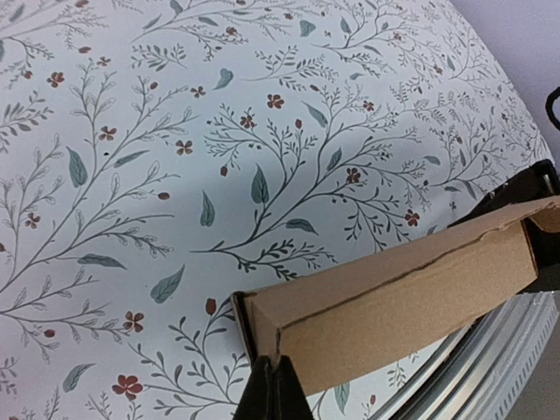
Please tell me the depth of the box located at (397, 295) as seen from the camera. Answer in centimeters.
That's 13.3 centimeters.
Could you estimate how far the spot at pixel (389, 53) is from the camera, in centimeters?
The camera is 35.6 centimeters from the spot at pixel (389, 53).
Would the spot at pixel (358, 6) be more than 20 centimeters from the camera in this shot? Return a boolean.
True
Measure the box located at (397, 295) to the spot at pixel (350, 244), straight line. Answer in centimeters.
About 12.6 centimeters.
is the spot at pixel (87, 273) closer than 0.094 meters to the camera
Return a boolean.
False
